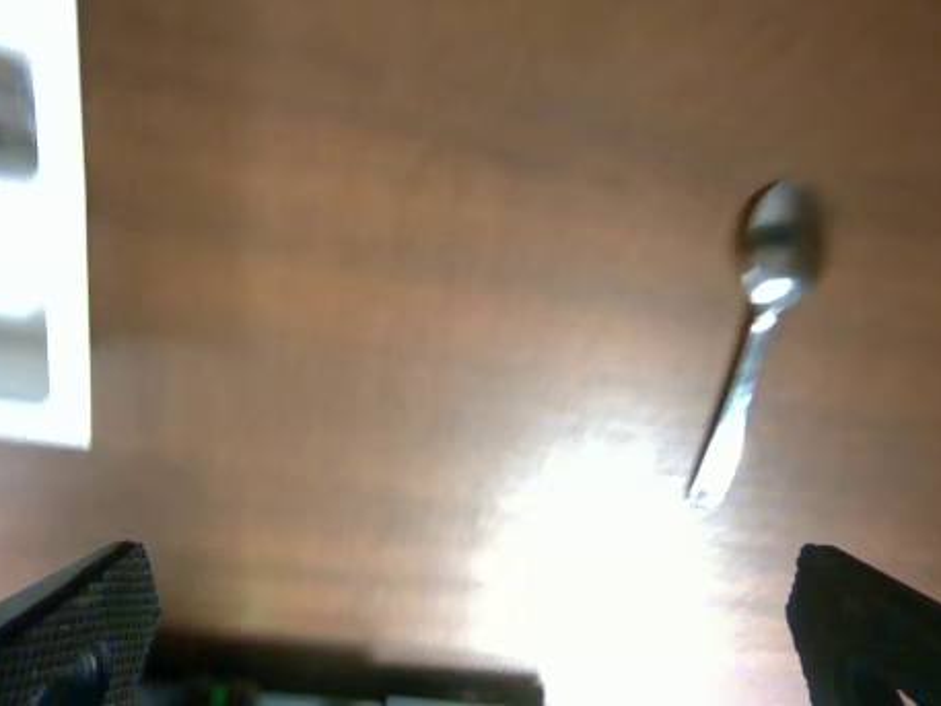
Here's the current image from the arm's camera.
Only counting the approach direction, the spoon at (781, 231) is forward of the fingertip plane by 26.2 cm.
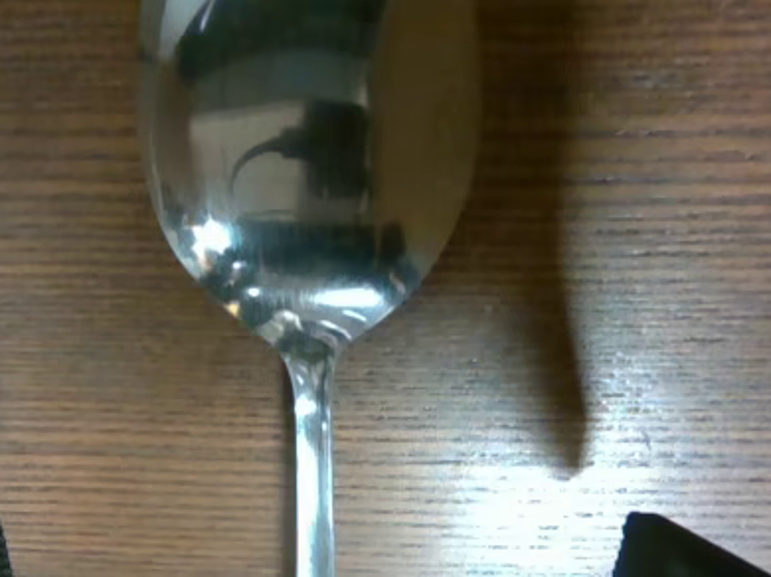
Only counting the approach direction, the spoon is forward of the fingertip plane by 0.9 cm.
